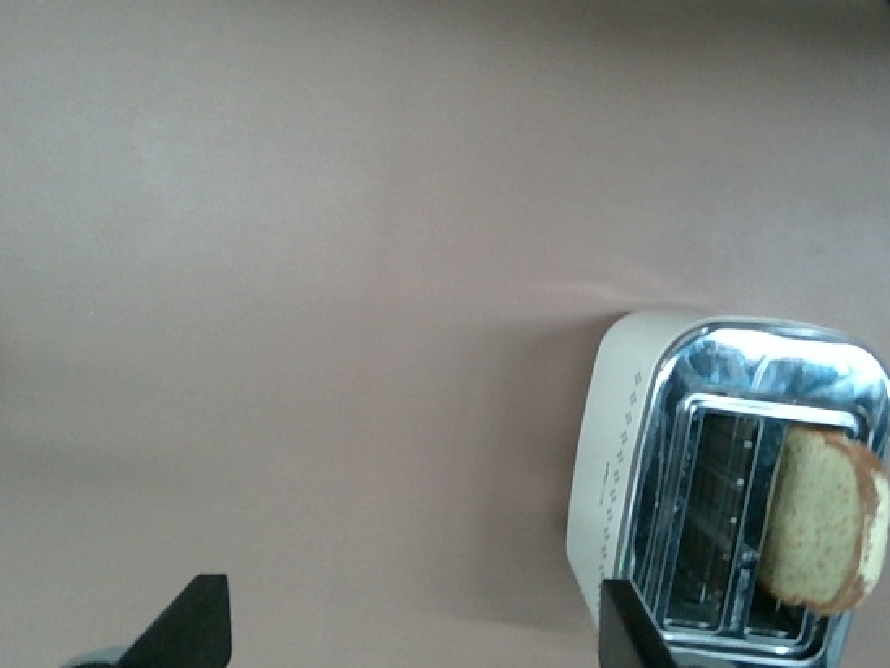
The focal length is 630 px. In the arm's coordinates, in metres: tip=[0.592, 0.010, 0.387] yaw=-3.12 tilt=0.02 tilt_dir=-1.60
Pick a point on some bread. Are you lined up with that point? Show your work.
Bread: pixel (824, 546)
Going straight down, the gripper lands at: (445, 390)
Error right in the image ≈ 0.221 m
Error up in the image ≈ -0.068 m
Image right, in the arm's axes = (cos(yaw), sin(yaw)) = (cos(-3.12), sin(-3.12)) = (-1.000, -0.022)
Image up, in the arm's axes = (-sin(yaw), cos(yaw)) = (0.022, -1.000)
Move = error right · image right + error up · image up = 0.221 · (-1.000, -0.022) + (-0.068) · (0.022, -1.000) = (-0.222, 0.063) m
Target = tip + move = (0.592, 0.010) + (-0.222, 0.063) = (0.370, 0.073) m
Distance to move = √((-0.222)² + 0.063²) = 0.231 m
Lined up (within 0.02 m)? 0.231 ≥ 0.02, so no
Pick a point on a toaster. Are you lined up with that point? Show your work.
Toaster: pixel (694, 394)
Going straight down, the gripper lands at: (445, 390)
Error right in the image ≈ 0.151 m
Error up in the image ≈ 0.020 m
Image right, in the arm's axes = (cos(yaw), sin(yaw)) = (cos(-3.12), sin(-3.12)) = (-1.000, -0.022)
Image up, in the arm's axes = (-sin(yaw), cos(yaw)) = (0.022, -1.000)
Move = error right · image right + error up · image up = 0.151 · (-1.000, -0.022) + 0.020 · (0.022, -1.000) = (-0.151, -0.023) m
Target = tip + move = (0.592, 0.010) + (-0.151, -0.023) = (0.441, -0.013) m
Distance to move = √((-0.151)² + (-0.023)²) = 0.153 m
Lined up (within 0.02 m)? 0.153 ≥ 0.02, so no
